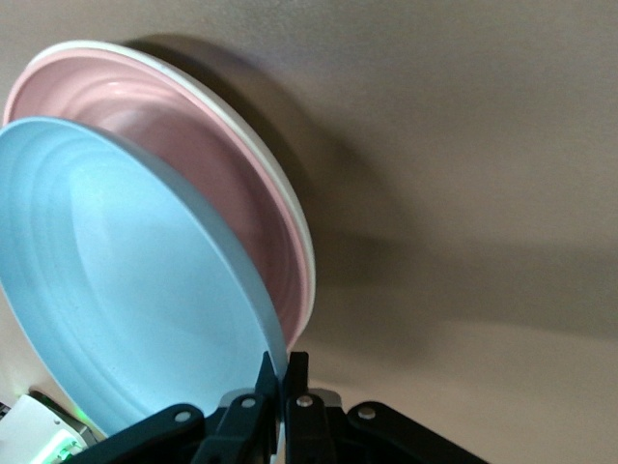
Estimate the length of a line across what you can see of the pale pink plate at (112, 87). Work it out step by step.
Real span ≈ 14.9 cm
Edges: (40, 53), (314, 270)
Apparent span = sqrt((314 - 40)^2 + (270 - 53)^2) = 350 px
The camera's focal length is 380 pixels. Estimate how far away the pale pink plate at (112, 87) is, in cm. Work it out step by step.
Depth = focal length * real span / apparent span = 380 * 14.9 / 350 = 16.2 cm
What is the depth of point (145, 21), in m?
0.173
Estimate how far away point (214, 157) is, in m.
0.171
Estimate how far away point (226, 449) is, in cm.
8.8
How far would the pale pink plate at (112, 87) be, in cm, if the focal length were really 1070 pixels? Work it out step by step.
Depth = focal length * real span / apparent span = 1070 * 14.9 / 350 = 45.6 cm
